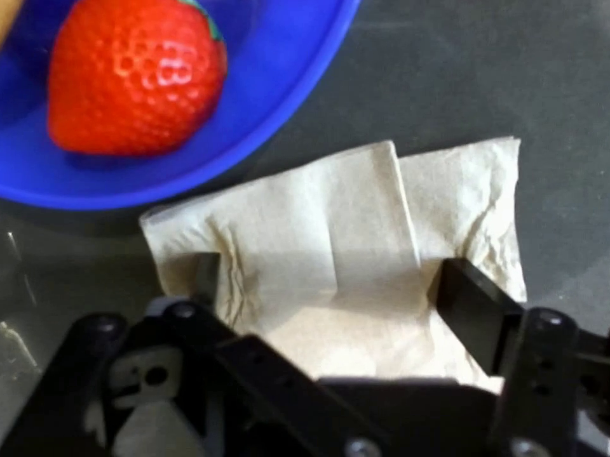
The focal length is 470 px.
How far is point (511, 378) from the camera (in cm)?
8.9
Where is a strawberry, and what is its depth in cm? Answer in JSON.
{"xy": [138, 67], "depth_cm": 10.3}
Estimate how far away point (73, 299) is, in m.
0.178
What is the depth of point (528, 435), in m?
0.072
